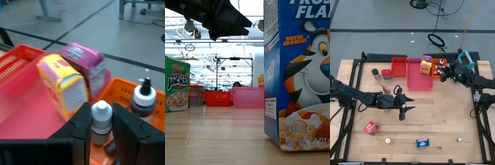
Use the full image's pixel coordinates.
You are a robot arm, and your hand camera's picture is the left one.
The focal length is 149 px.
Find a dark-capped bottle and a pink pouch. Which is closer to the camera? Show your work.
Dark-capped bottle: at (143, 99), depth: about 19.1 cm
Pink pouch: at (87, 62), depth: about 21.8 cm
Comparison: 19.1 < 21.8
Answer: dark-capped bottle
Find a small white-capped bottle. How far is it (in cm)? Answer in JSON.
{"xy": [101, 113], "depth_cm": 9.0}
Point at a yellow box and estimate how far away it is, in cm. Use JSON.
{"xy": [64, 89], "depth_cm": 19.2}
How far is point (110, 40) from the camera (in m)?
2.12
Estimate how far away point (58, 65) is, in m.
0.21
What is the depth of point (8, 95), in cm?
31.9
